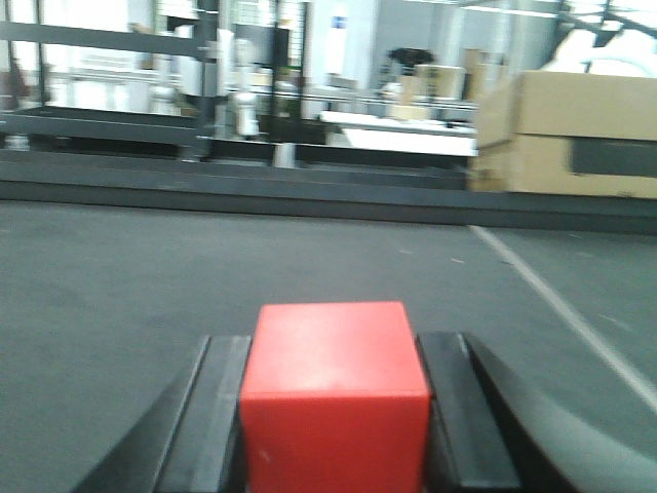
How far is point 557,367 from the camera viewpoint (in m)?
0.637

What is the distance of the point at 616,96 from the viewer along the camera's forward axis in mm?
1041

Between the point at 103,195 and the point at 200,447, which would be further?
the point at 103,195

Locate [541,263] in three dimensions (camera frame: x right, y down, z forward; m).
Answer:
(0.394, 0.063, 0.944)

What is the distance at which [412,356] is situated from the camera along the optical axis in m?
0.099

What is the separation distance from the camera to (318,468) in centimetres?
9.2

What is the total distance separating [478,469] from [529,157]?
1.063 meters

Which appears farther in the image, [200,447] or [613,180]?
[613,180]

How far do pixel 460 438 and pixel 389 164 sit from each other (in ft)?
6.425

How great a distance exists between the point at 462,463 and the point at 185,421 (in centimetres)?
5.3

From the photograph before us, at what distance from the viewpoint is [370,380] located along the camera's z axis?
0.092 m

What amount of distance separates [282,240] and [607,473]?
90.2cm

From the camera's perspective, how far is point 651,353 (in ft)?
2.229

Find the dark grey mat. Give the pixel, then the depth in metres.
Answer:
[155,289], 0.742 metres

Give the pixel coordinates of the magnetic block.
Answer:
(334, 394)

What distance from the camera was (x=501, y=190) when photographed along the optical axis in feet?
3.690

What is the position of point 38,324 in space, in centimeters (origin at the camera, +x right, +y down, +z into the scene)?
(-35.9, 11.7, 63.4)

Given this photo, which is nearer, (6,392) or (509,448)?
(509,448)

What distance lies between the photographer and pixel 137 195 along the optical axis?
106.9 centimetres
